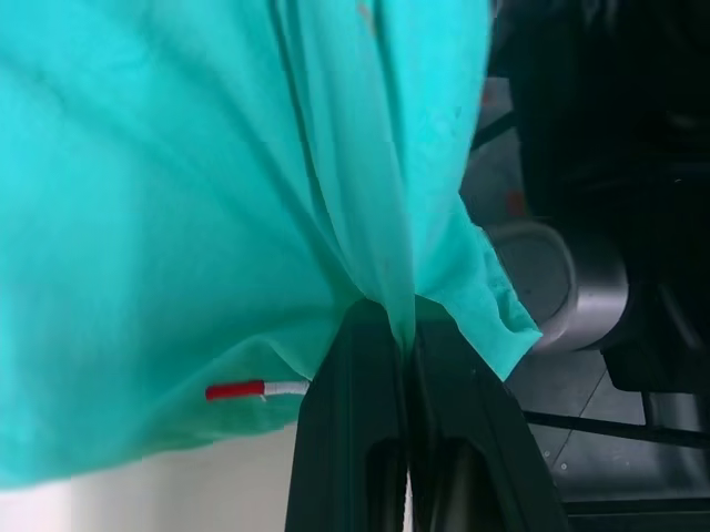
The depth of point <281, 166> is 9.4 centimeters.
In the comparison between point <215, 405> and point <638, 289>, the closer to the camera is point <215, 405>.
From the viewpoint of this photo, point <170, 139> is 9.9 centimeters away.
The photo places point <435, 385> at a depth of 6.7 centimeters.
As the crow flies, point <391, 278> to point <435, 385> is 2.0 centimeters.
